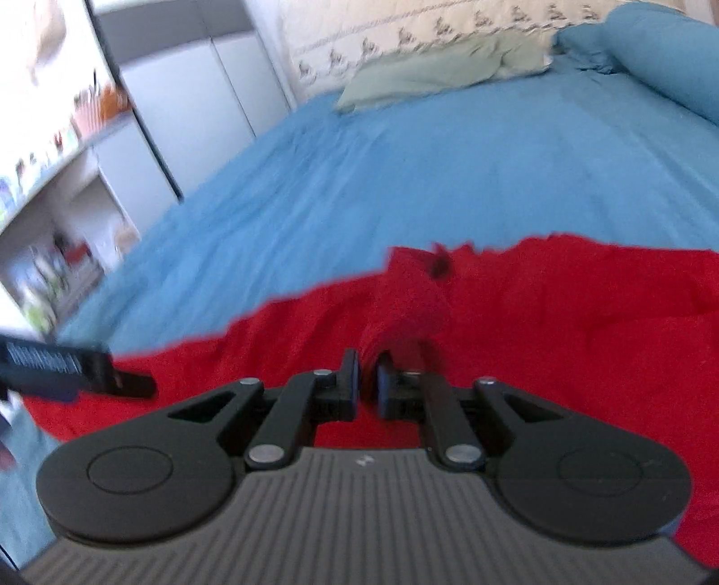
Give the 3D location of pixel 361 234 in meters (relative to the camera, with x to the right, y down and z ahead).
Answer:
(-0.004, -0.054, 0.355)

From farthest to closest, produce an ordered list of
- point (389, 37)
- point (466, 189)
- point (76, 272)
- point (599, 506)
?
point (389, 37) > point (76, 272) > point (466, 189) > point (599, 506)

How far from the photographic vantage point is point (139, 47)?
67.9 centimetres

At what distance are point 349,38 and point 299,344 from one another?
1367 millimetres

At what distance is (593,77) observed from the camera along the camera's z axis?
60.1 centimetres

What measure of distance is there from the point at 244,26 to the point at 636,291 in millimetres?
1739

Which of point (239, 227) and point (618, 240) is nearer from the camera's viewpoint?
point (618, 240)

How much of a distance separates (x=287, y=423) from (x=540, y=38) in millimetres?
1116

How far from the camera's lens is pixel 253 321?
24.7cm

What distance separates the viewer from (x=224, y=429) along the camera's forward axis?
0.064 metres

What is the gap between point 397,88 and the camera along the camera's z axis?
0.841 metres

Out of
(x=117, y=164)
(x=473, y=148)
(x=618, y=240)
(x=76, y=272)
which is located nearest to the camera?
(x=618, y=240)

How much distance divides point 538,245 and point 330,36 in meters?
1.381

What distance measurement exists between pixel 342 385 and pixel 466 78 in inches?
37.33

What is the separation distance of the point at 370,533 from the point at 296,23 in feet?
5.351

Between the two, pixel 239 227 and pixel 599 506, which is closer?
pixel 599 506

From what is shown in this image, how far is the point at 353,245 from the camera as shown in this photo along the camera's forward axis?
345 millimetres

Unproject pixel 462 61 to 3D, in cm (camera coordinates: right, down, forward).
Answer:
(27.6, -63.0, 76.7)

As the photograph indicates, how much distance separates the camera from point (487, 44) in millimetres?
749

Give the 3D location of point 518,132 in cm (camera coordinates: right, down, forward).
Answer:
(23.8, -23.7, 44.3)

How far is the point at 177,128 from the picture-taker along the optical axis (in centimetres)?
85.1

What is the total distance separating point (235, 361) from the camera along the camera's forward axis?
0.734 ft

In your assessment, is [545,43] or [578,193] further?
[545,43]
